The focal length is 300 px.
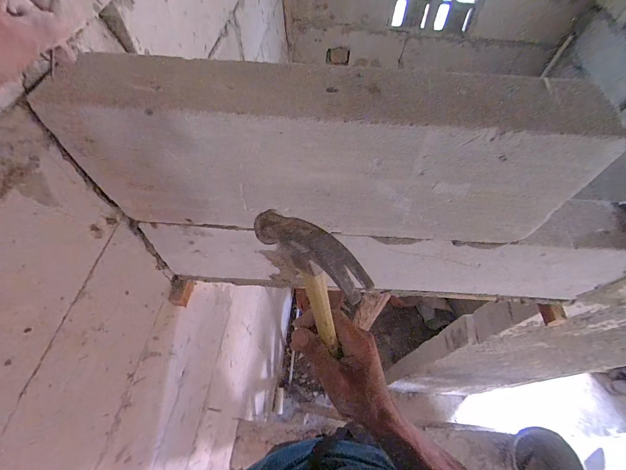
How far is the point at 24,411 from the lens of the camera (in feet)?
1.142

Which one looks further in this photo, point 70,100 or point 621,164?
point 621,164

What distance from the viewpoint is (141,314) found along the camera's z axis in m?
0.545

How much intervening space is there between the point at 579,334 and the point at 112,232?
114.4 cm

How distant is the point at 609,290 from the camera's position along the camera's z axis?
1.898ft

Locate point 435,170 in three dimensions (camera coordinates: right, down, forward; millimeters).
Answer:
(136, -71, 330)

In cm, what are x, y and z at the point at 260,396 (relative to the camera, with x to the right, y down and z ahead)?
(-29.6, 92.8, 174.1)

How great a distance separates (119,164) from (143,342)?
1.159 ft

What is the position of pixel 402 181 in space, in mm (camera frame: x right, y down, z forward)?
(105, -63, 351)

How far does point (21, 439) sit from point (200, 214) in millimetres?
321

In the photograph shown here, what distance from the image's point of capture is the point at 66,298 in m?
0.385

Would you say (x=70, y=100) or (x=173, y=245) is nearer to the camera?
(x=70, y=100)

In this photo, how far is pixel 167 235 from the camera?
0.500m

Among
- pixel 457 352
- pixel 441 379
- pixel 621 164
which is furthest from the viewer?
pixel 441 379

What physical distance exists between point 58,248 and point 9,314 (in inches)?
3.16

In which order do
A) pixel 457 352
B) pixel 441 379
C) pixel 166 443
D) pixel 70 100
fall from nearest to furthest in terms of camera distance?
pixel 70 100, pixel 166 443, pixel 457 352, pixel 441 379

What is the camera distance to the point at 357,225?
0.439 metres

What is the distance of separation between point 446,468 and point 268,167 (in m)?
0.399

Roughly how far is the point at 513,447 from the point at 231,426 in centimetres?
114.1

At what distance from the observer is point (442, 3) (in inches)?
60.05

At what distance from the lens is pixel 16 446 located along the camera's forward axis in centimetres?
34.2

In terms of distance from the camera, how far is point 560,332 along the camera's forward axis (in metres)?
0.805

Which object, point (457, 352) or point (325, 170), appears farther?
point (457, 352)
